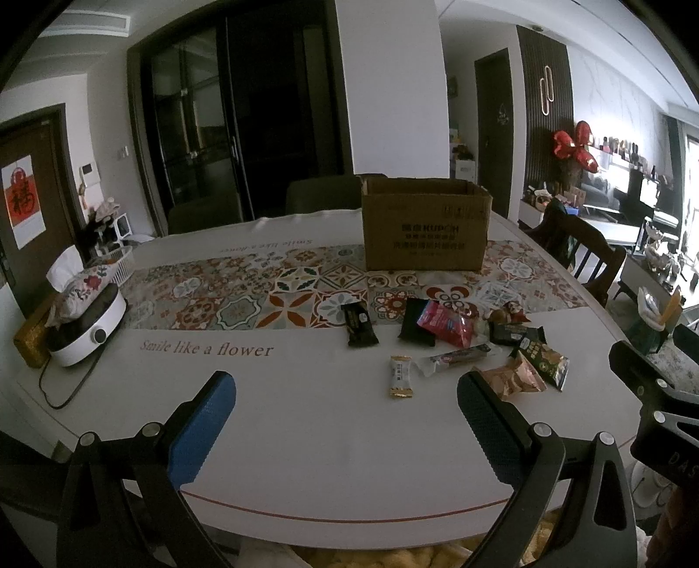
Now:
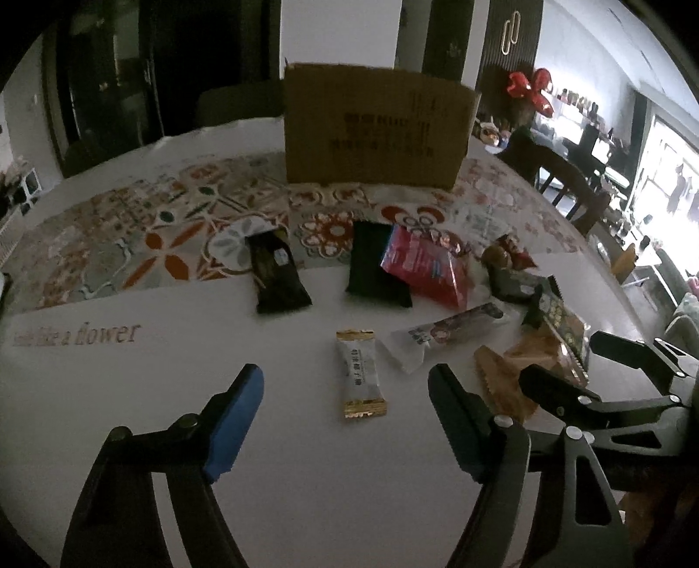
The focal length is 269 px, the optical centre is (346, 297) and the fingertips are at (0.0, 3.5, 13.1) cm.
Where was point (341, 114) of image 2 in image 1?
[399, 225]
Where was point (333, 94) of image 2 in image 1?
[393, 212]
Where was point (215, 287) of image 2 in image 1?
[322, 332]
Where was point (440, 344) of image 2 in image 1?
[445, 363]
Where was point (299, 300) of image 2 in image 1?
[372, 341]
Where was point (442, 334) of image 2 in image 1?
[447, 358]
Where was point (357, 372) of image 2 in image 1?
[398, 374]
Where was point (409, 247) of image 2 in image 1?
[436, 313]
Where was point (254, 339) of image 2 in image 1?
[346, 359]
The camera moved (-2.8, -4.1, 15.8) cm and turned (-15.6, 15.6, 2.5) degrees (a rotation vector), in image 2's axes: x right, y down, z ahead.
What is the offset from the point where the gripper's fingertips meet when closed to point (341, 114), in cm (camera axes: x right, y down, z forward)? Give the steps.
In image 1: (399, 225)
Lens distortion: too large to triangulate
Depth ≈ 24.7 cm
Right of the camera ≈ -0.5 cm
Down from the camera ≈ -20.1 cm
Offset = (right, down, depth) - fingertips = (-0.5, -20.1, 24.7) - (0.0, 3.5, 13.1) = (-0.5, -23.6, 11.6) cm
Is that point where the fingertips would close? no
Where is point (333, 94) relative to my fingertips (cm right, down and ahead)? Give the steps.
In image 1: (393, 212)
Lens distortion: too large to triangulate
Depth ≈ 22.7 cm
Right of the camera ≈ -1.3 cm
Down from the camera ≈ -21.6 cm
Offset = (right, down, depth) - fingertips = (-1.3, -21.6, 22.7) - (0.0, 3.5, 13.1) = (-1.3, -25.1, 9.6) cm
Is that point where the fingertips would close? no
